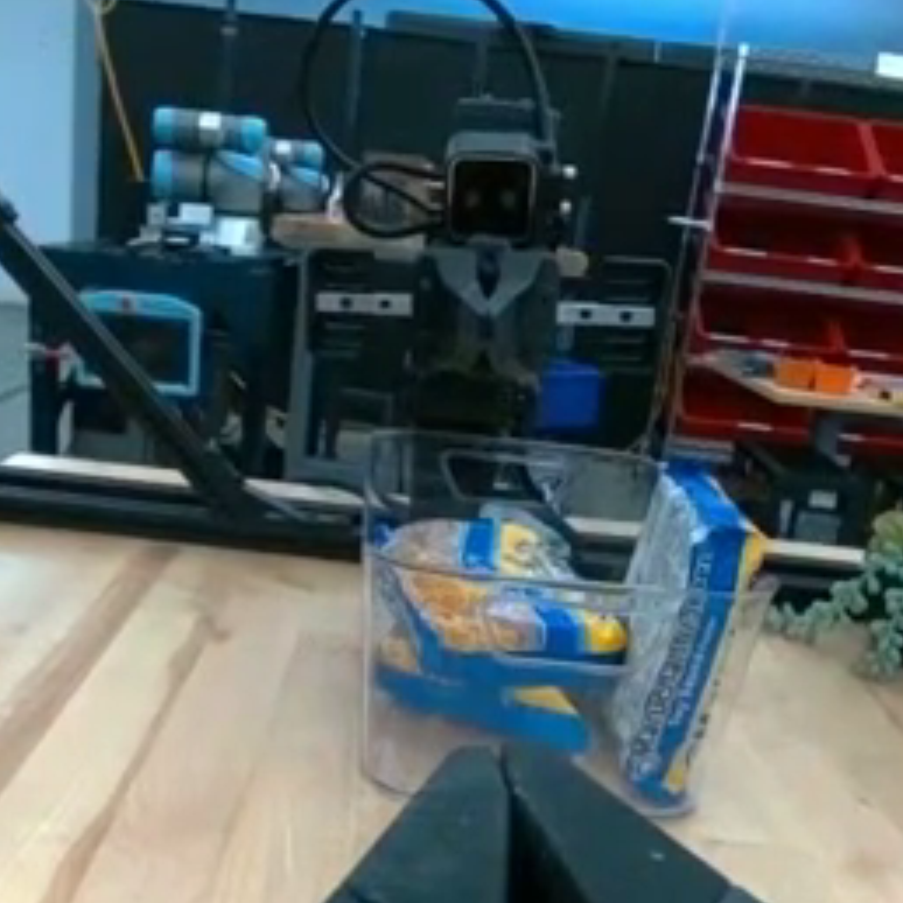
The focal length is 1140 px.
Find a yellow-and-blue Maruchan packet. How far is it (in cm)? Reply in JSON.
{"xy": [698, 554], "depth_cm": 45.7}
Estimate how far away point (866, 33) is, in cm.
408.0
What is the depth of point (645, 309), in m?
0.575
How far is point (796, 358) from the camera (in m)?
3.561
